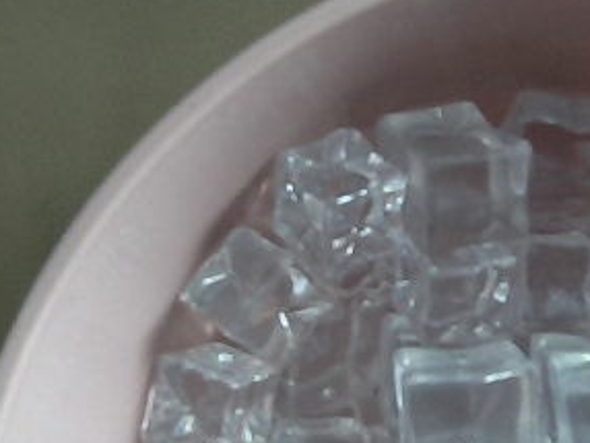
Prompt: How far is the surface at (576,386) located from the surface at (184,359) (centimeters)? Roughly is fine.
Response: Approximately 7 centimeters.

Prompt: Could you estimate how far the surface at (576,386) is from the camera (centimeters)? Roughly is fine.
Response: Around 16 centimeters.

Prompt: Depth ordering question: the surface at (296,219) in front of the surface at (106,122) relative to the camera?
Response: Yep.

